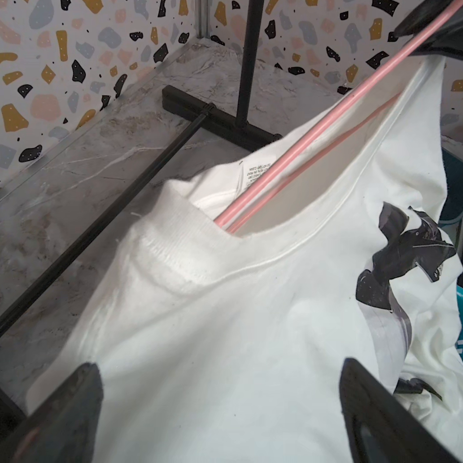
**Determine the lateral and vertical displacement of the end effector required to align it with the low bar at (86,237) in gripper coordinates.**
left: 20.9 centimeters and down: 16.8 centimeters

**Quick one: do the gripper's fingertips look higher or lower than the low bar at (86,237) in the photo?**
lower

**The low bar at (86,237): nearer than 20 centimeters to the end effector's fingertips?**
no

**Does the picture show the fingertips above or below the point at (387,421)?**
above

